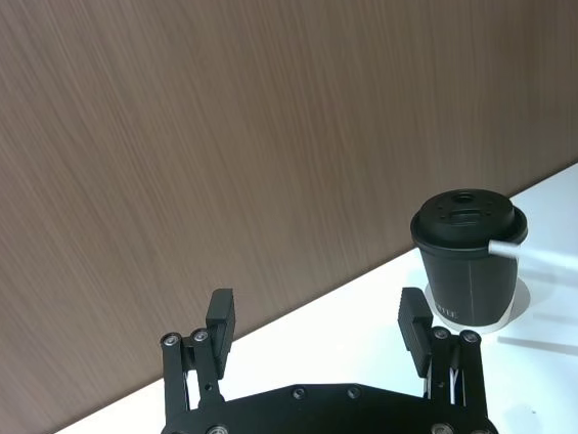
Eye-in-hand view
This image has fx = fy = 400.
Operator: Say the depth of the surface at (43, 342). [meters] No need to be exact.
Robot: Roughly 0.36 metres.
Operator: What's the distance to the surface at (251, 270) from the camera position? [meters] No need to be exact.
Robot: Roughly 0.41 metres.
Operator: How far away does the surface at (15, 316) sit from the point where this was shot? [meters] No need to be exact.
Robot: Roughly 0.34 metres.
